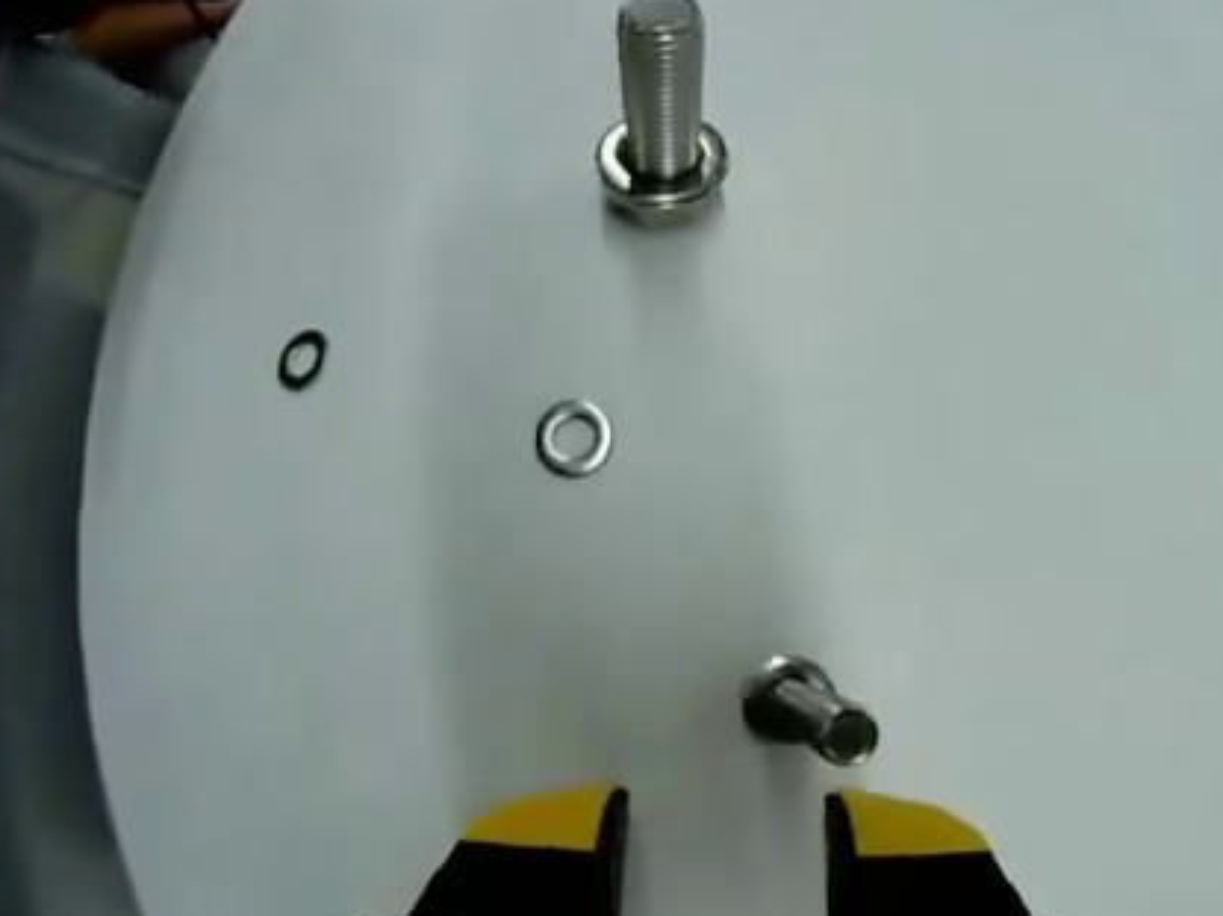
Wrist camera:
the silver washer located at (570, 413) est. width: 19 mm
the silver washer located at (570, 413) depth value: 149 mm
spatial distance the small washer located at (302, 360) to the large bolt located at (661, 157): 116 mm
